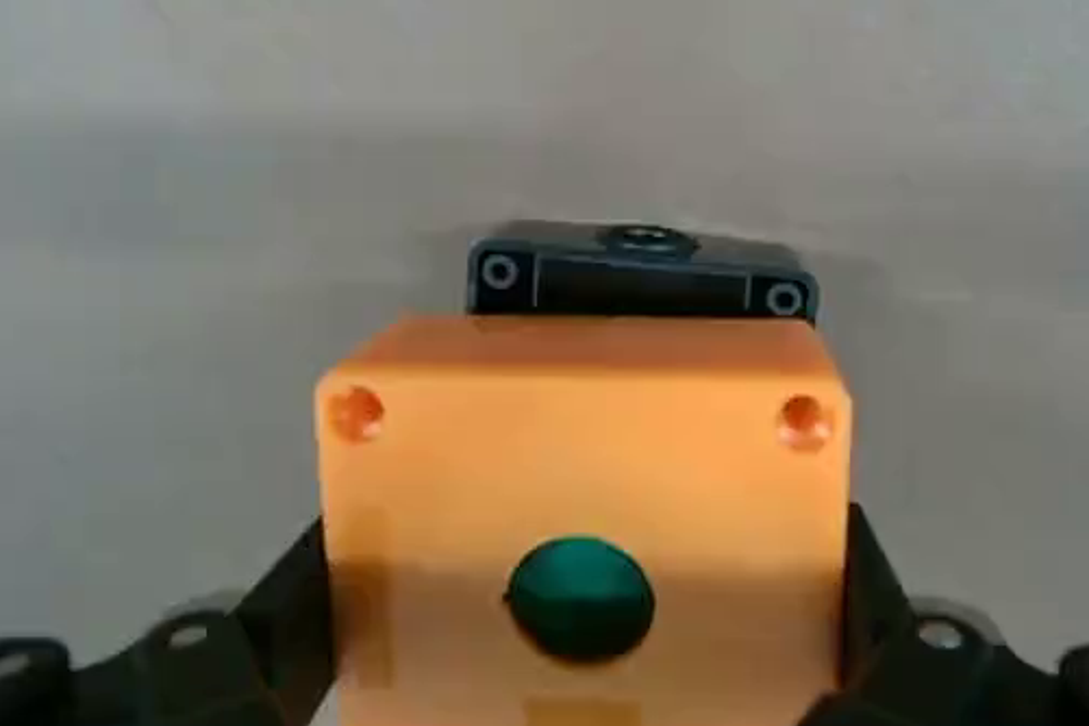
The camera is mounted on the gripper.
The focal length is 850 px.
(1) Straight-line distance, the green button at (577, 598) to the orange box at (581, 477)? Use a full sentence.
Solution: The actual distance between the green button and the orange box is close to 1.9 cm.
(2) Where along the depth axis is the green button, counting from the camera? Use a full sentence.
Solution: From where the picture was taken, the green button is about 12.1 cm away.
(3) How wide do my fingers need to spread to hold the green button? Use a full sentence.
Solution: To fit around the green button, the fingers should spread 2.0 cm.
